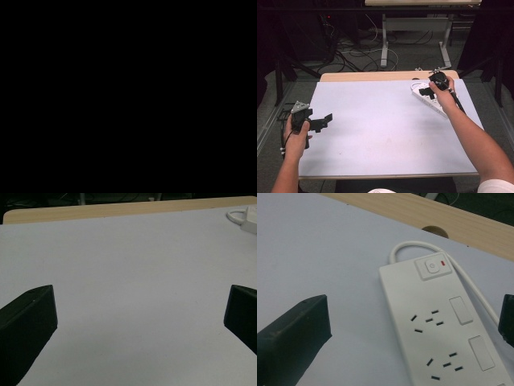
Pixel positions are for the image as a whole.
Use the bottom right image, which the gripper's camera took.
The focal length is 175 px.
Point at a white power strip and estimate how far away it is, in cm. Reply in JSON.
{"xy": [432, 326], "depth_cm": 17.3}
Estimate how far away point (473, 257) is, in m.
0.24
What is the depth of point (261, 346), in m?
0.06
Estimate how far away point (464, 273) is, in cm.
21.4
